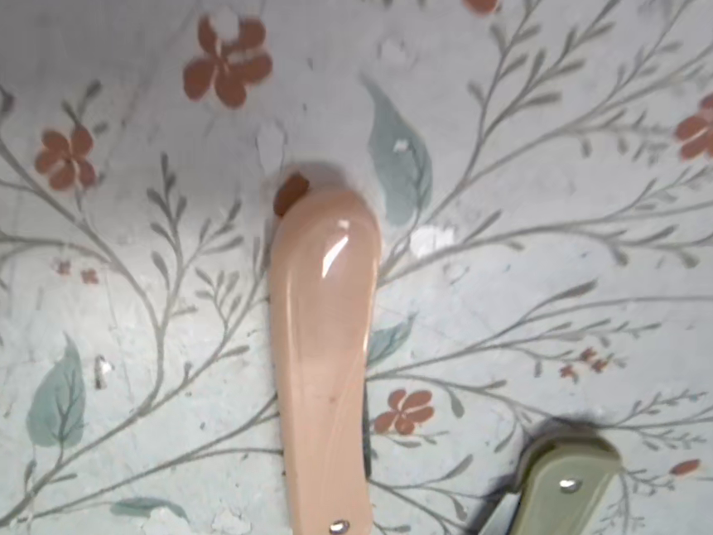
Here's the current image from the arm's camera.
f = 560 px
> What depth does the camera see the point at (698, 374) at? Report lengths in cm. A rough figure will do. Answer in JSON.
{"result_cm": 19}
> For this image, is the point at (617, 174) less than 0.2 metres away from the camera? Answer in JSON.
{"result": true}
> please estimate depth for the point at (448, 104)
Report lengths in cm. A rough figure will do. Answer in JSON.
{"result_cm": 12}
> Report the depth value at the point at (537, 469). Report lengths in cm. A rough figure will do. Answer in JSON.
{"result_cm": 18}
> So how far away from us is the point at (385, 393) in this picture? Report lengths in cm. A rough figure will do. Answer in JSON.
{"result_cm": 16}
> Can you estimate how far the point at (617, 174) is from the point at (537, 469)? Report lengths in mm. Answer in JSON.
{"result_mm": 83}
